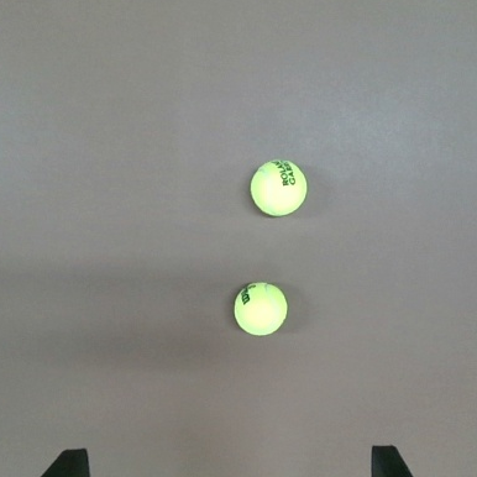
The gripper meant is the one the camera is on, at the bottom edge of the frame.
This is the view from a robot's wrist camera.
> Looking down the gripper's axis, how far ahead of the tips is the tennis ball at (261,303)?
approximately 42.5 cm
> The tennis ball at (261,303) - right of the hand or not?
yes
